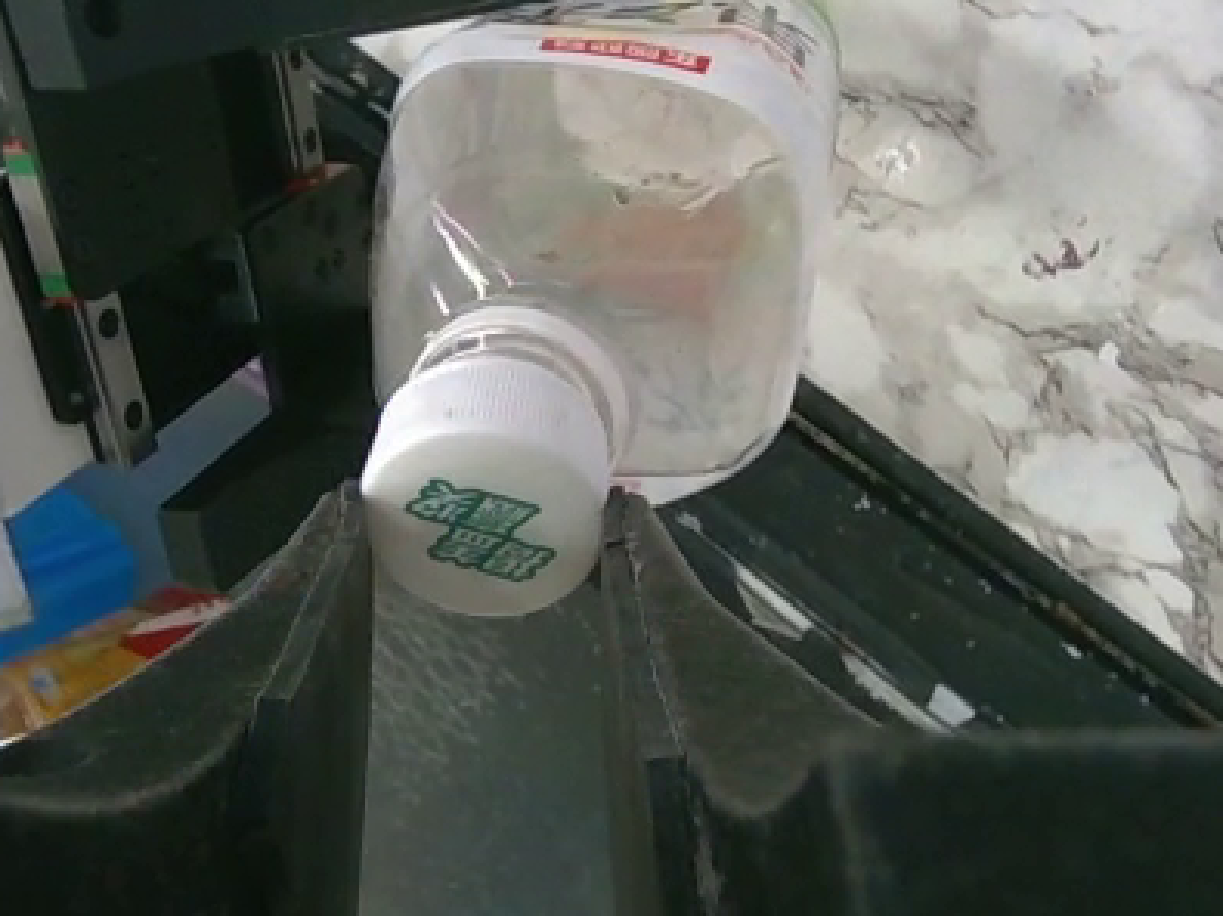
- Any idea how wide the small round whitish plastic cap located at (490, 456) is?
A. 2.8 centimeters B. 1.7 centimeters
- A. 2.8 centimeters
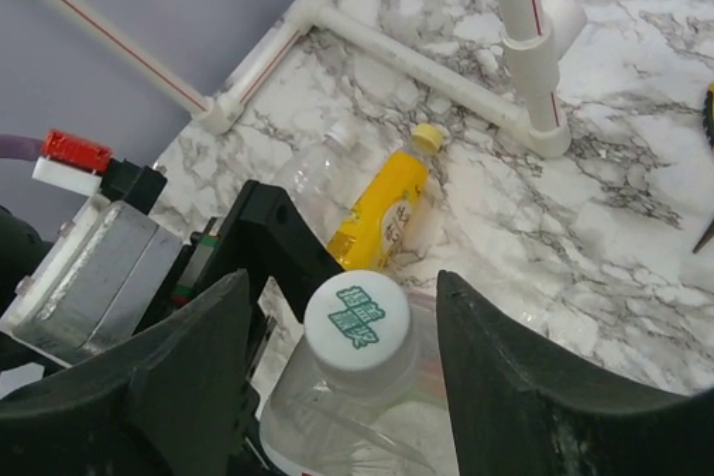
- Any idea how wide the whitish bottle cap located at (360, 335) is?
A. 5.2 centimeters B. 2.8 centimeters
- B. 2.8 centimeters
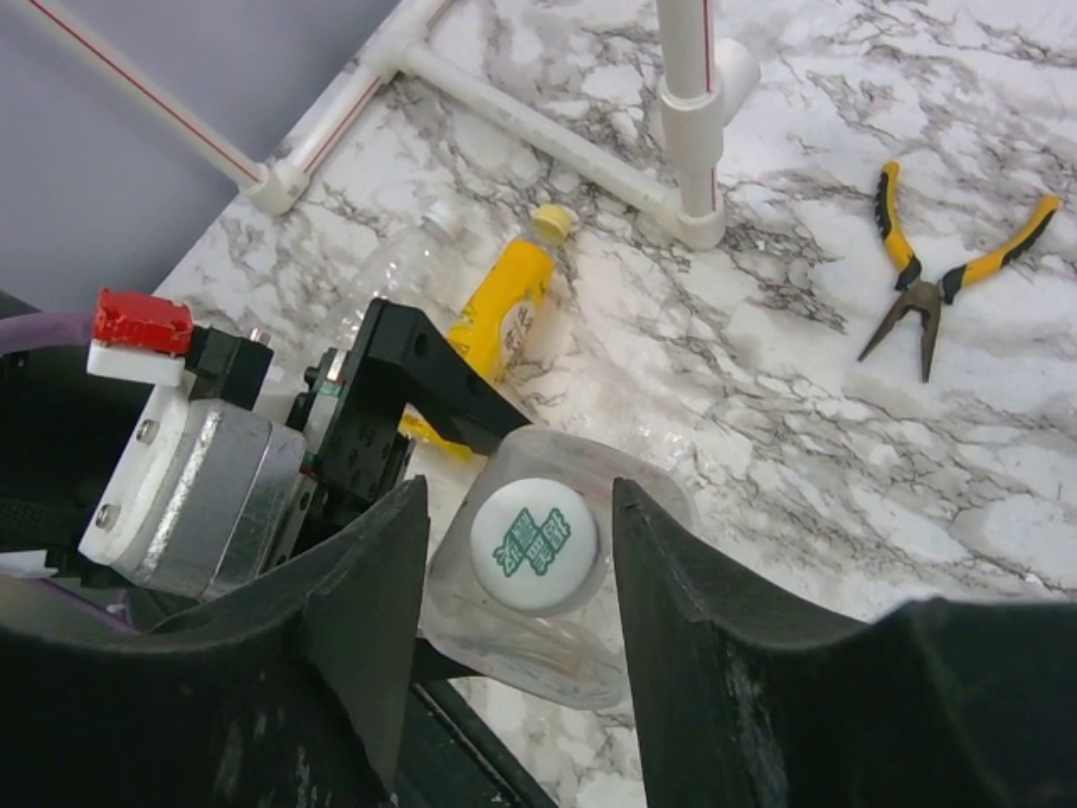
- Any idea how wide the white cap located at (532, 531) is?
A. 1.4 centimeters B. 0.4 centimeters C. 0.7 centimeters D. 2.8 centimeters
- D. 2.8 centimeters
